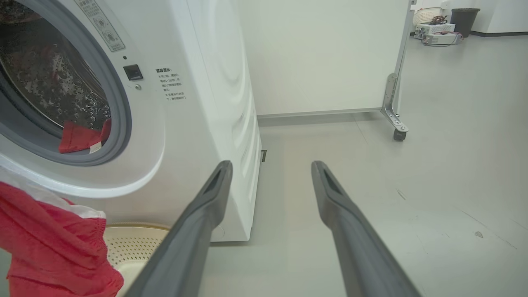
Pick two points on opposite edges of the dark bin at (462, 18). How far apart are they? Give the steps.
Actual size ~ 23.0 cm
Edge pixels: (451, 14), (473, 23)
Apparent size = sqrt((473 - 451)**2 + (23 - 14)**2) = 24 px
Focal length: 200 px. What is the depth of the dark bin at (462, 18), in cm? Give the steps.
Distance from the camera = focal length * actual size / apparent size = 200 * 23.0 / 24 = 191.7 cm
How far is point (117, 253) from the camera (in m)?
0.497
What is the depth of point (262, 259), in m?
0.499
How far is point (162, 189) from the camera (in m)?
0.403
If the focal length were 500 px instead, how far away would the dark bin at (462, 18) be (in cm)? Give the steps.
Distance from the camera = focal length * actual size / apparent size = 500 * 23.0 / 24 = 479.2 cm
